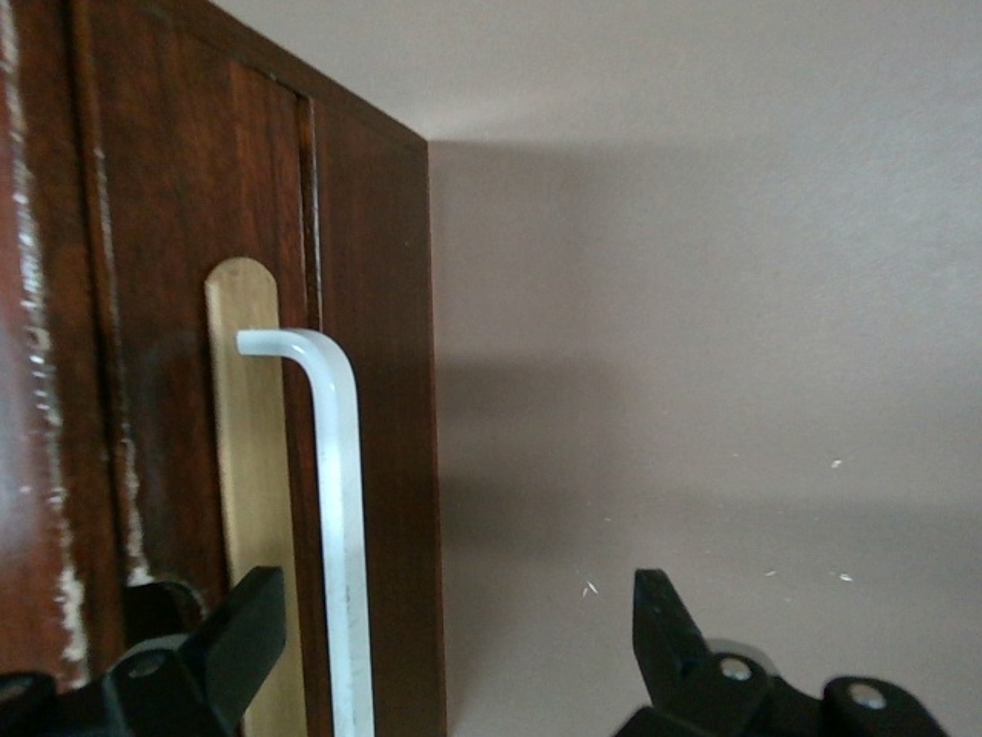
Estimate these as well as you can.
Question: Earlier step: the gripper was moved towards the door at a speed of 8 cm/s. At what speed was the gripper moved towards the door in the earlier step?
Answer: 8 cm/s

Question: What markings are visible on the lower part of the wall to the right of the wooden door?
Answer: The wall bears several small, pale chips or scuff marks.

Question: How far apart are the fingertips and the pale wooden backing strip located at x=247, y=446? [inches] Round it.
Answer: 3 inches

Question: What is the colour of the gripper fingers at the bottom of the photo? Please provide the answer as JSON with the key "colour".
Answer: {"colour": "black"}

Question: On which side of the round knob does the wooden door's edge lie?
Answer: The door has a bar handle, not a round knob; the edge is to its right.

